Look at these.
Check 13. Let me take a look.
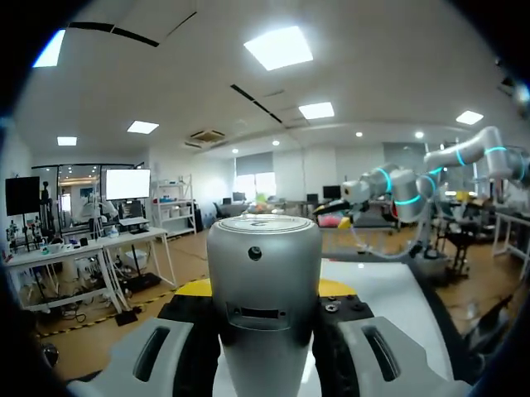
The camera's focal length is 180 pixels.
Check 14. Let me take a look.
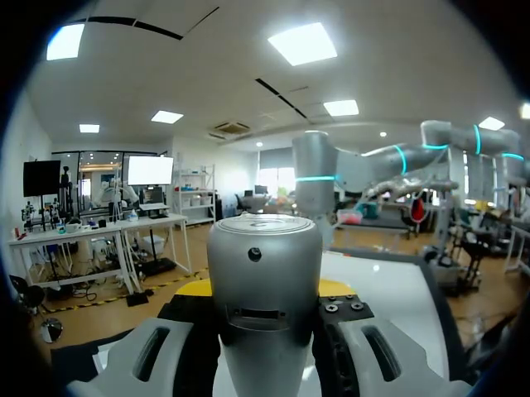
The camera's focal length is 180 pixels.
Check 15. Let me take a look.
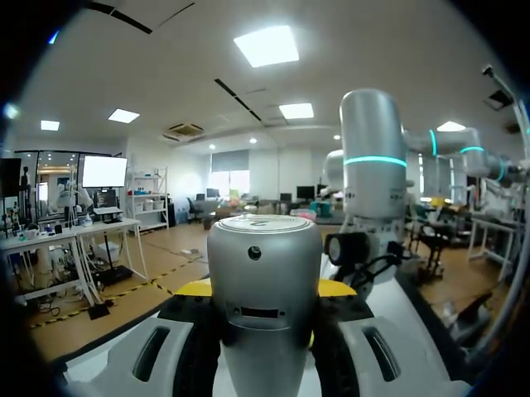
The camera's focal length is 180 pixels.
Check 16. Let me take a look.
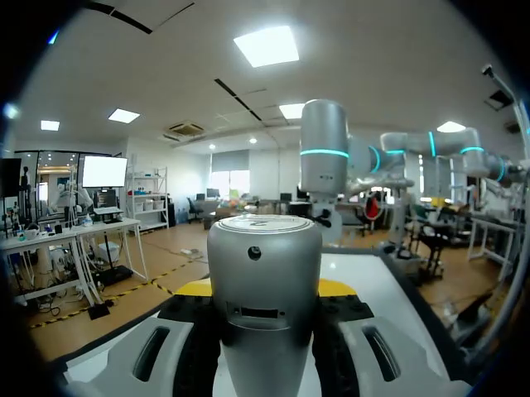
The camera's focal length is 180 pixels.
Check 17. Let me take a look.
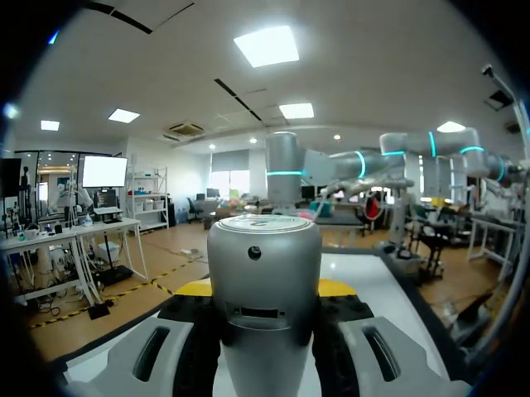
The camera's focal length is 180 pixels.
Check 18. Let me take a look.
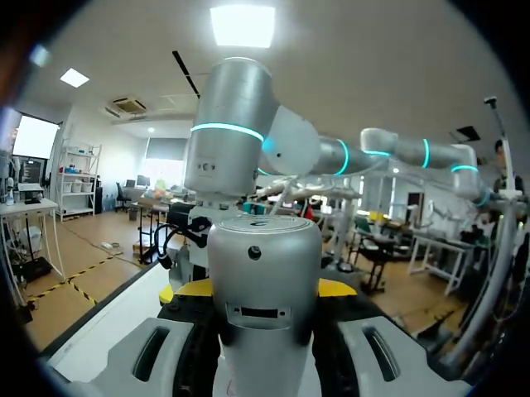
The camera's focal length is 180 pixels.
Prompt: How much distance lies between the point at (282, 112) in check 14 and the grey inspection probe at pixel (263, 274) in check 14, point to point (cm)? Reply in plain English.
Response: They're about 376 cm apart.

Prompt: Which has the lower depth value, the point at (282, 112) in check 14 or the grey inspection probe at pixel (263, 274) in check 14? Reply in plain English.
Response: The grey inspection probe at pixel (263, 274) in check 14 is in front.

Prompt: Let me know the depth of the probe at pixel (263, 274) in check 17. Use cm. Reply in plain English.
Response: It's roughly 6 cm from the lens.

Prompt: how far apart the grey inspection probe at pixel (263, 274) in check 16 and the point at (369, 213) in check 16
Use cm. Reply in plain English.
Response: Close to 427 cm.

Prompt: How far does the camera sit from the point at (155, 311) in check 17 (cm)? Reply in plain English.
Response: Approximately 29 cm.

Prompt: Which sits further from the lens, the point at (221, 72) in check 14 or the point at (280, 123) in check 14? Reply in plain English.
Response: The point at (280, 123) in check 14, it's more distant.

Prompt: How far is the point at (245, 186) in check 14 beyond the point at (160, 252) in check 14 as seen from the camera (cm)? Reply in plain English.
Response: Looks like 377 cm.

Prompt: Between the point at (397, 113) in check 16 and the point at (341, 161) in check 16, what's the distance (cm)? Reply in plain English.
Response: About 360 cm apart.

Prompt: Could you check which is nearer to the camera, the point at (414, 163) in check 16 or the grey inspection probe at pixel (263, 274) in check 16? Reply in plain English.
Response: The grey inspection probe at pixel (263, 274) in check 16 is closer.

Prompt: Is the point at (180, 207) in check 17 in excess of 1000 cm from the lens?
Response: No.

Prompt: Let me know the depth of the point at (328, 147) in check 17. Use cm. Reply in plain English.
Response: Its depth is about 510 cm.

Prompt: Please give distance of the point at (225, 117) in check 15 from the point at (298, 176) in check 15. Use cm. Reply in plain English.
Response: That's roughly 280 cm.

